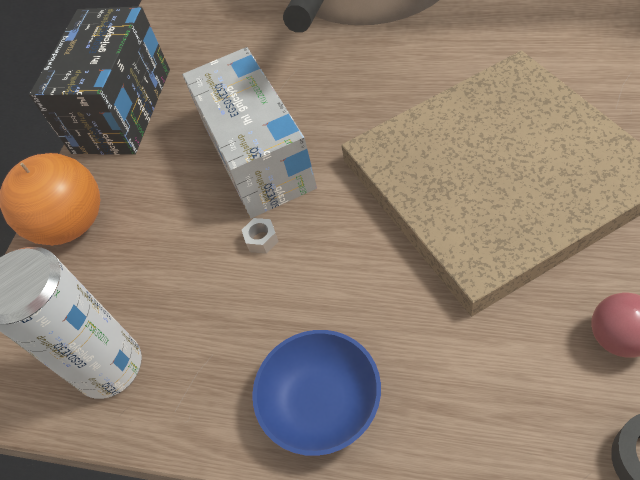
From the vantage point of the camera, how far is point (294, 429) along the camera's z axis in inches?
16.53

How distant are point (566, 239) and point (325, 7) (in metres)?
0.366

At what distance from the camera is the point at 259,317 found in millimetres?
479

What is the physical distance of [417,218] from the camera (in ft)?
1.575

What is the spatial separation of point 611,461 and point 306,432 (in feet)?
0.637

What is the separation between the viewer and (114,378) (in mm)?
441

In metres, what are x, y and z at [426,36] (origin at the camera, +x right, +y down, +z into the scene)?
(0.109, -0.209, 0.632)

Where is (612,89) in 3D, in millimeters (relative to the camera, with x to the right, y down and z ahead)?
(263, -135, 554)

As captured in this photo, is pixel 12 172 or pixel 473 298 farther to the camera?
pixel 12 172

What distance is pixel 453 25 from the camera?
63.5 cm

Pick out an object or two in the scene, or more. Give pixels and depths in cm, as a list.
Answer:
- bowl (316, 392): 43.4 cm

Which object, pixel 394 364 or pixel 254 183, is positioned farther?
pixel 254 183

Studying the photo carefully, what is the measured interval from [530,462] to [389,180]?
0.235 meters

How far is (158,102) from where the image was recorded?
0.639 m

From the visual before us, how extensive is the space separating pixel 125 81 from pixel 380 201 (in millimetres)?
267

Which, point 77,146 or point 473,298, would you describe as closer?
point 473,298

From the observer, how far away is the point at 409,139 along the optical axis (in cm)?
52.7

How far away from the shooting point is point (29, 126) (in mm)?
2084
